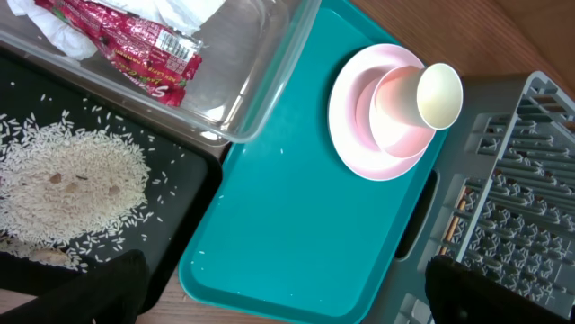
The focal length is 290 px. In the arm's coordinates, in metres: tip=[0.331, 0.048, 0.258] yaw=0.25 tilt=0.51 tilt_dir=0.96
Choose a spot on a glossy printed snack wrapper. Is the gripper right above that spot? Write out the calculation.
Glossy printed snack wrapper: at (150, 53)
Spot straight below the gripper: (198, 163)
Gap right in the picture ≈ -0.044 m
Gap up in the picture ≈ 0.110 m
Picture right, in the arm's axes = (cos(yaw), sin(yaw)) = (cos(0.25), sin(0.25)) = (0.969, 0.247)
Picture up, in the arm's axes = (-sin(yaw), cos(yaw)) = (-0.247, 0.969)
Move = gap right × picture right + gap up × picture up = -0.044 × (0.969, 0.247) + 0.110 × (-0.247, 0.969) = (-0.070, 0.096) m
Target = tip + move = (0.331, 0.048) + (-0.070, 0.096) = (0.261, 0.144) m
Distance to move = √((-0.070)² + 0.096²) = 0.119 m
Lined up (within 0.02 m)? 0.119 ≥ 0.02, so no
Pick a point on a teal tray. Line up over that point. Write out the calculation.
Teal tray: at (286, 259)
Spot straight below the gripper: (198, 163)
Gap right in the picture ≈ 0.113 m
Gap up in the picture ≈ -0.137 m
Picture right, in the arm's axes = (cos(yaw), sin(yaw)) = (cos(0.25), sin(0.25)) = (0.969, 0.247)
Picture up, in the arm's axes = (-sin(yaw), cos(yaw)) = (-0.247, 0.969)
Move = gap right × picture right + gap up × picture up = 0.113 × (0.969, 0.247) + (-0.137) × (-0.247, 0.969) = (0.143, -0.105) m
Target = tip + move = (0.331, 0.048) + (0.143, -0.105) = (0.474, -0.057) m
Distance to move = √(0.143² + (-0.105)²) = 0.177 m
Lined up before moving (within 0.02 m)? 0.177 ≥ 0.02, so no
